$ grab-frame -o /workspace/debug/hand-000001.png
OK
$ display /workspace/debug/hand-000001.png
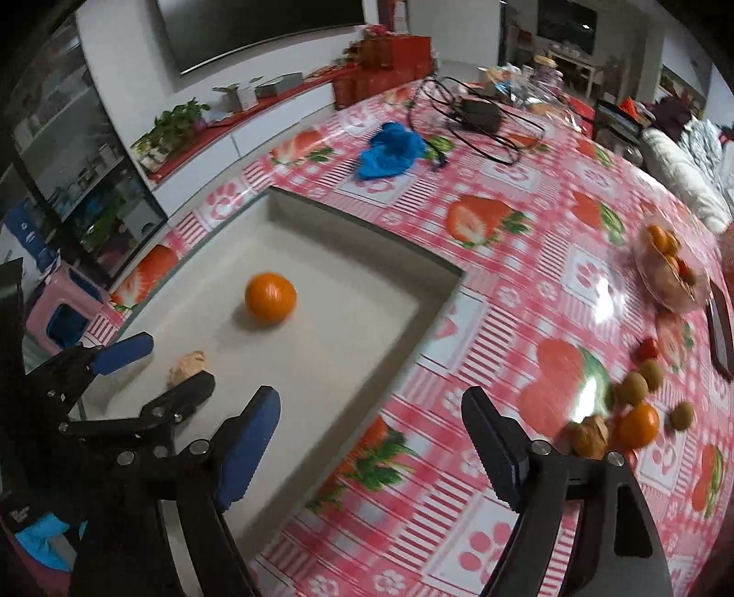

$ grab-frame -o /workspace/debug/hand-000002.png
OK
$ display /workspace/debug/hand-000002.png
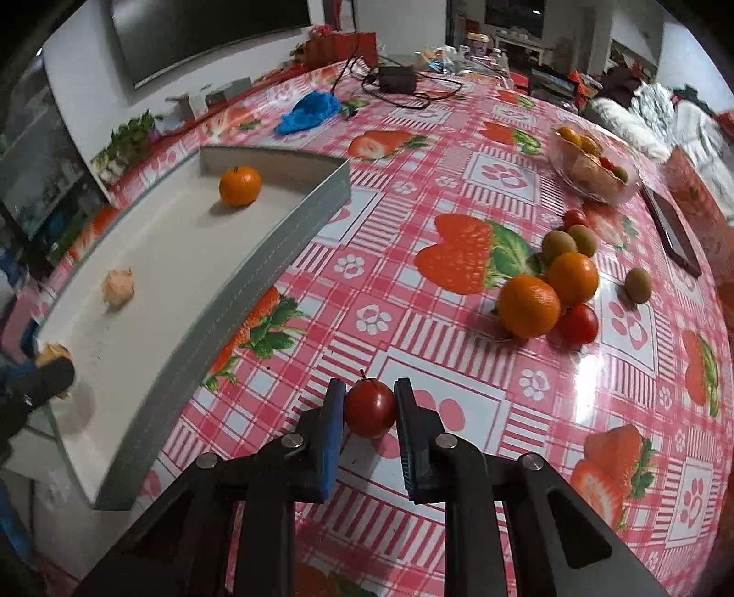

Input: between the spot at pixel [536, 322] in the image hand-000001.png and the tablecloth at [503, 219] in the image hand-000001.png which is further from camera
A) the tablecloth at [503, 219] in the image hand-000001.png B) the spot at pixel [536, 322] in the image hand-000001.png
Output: A
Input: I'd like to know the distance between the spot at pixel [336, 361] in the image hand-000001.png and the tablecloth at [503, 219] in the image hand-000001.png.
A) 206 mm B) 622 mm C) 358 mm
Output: A
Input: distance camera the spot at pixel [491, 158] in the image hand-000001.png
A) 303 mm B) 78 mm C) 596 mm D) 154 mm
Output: A
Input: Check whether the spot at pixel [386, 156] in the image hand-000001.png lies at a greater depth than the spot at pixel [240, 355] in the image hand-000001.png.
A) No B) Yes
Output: B
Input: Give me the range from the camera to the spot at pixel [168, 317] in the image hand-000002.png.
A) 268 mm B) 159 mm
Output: B
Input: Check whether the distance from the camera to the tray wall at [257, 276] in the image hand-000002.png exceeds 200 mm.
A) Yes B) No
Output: B
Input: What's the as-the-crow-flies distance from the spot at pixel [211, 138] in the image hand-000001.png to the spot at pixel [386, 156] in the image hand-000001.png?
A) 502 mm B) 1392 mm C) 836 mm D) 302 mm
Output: B
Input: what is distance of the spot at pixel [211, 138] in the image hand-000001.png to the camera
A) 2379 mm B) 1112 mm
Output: B
